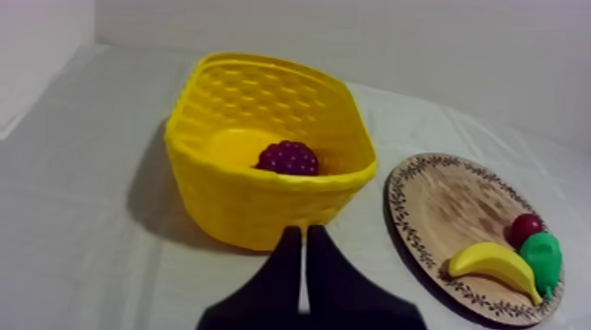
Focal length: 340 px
pixel of the yellow basket = 264,206
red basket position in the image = not in frame
the point at 523,190 depth from viewpoint = 57.0 centimeters
the point at 584,102 distance from lens = 76.3 centimeters
